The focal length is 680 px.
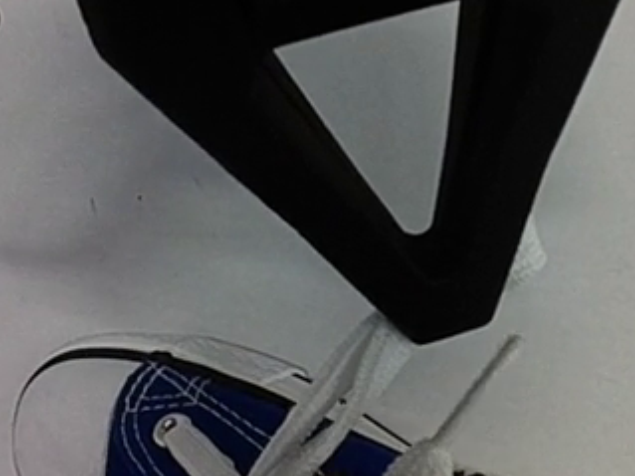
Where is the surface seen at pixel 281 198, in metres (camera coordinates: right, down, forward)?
(-0.005, -0.005, 0.090)

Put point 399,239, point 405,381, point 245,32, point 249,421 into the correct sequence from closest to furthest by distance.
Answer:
point 245,32 < point 399,239 < point 249,421 < point 405,381

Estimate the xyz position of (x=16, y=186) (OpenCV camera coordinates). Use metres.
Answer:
(-0.126, -0.019, 0.266)

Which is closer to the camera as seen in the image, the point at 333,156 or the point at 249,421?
the point at 333,156

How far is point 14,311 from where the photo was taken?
0.838 feet

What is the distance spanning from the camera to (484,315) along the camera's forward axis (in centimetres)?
11.4

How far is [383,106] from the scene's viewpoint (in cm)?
18.8

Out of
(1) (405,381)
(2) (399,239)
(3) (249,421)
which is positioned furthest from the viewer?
(1) (405,381)

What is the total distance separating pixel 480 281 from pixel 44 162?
0.678 feet

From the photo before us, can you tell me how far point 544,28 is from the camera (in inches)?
2.95

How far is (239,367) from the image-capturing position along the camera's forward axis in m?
0.18

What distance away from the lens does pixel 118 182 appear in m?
0.23

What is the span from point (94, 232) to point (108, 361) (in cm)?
7.4

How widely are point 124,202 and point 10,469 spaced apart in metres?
0.12

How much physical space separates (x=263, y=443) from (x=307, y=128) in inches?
3.25

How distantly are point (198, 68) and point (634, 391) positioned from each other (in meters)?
0.13

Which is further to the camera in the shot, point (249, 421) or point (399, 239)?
point (249, 421)

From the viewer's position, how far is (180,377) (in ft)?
0.54

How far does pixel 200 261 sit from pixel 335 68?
0.07 metres

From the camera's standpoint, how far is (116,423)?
0.16 metres

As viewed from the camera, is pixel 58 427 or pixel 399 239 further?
pixel 58 427

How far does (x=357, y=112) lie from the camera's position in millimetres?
192

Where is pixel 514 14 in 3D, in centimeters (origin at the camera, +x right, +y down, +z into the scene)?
(2.3, -2.6, 7.4)
